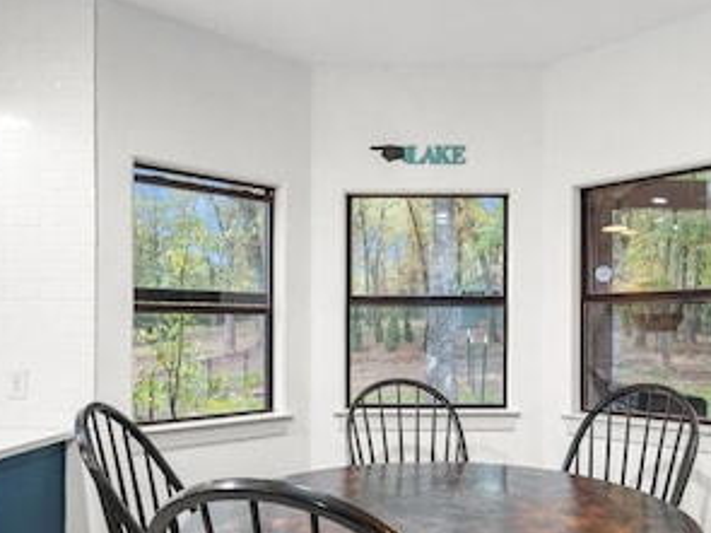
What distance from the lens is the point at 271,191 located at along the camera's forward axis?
3.81 metres

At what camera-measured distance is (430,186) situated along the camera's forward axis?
385cm

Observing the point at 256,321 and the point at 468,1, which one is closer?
the point at 468,1

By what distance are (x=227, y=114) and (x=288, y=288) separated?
86cm

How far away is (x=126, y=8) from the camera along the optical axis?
330cm

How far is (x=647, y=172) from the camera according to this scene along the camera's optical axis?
3400 millimetres

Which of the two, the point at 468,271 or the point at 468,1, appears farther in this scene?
the point at 468,271

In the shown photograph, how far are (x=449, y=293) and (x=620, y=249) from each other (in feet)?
2.86

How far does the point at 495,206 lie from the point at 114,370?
2.01 m

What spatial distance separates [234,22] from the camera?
137 inches

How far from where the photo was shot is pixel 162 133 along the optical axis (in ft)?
11.1

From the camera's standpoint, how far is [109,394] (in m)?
3.08

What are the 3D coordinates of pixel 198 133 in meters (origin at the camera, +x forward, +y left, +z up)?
(3.50, 0.70, 0.58)

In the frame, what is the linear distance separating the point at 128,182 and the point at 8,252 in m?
0.55

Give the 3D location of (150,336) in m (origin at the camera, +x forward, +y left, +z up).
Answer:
(3.39, 0.91, -0.32)

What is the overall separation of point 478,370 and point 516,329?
0.97ft

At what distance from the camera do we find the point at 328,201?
3.86 m

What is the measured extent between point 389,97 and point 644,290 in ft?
5.13

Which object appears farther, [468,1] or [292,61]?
[292,61]

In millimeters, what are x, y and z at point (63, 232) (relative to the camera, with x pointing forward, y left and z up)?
(3117, 1167, 126)

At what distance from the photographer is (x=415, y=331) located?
389 centimetres
